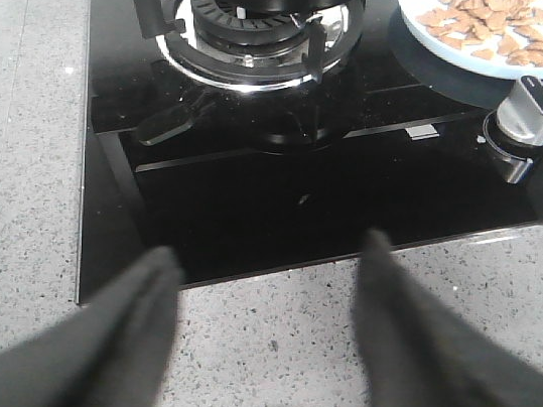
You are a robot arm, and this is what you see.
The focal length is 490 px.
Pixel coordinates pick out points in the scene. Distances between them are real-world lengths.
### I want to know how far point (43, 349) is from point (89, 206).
About 0.275m

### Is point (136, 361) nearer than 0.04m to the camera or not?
No

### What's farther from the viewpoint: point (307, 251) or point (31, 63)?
Point (31, 63)

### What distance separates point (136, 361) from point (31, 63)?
About 0.397m

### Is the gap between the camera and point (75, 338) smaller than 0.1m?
Yes

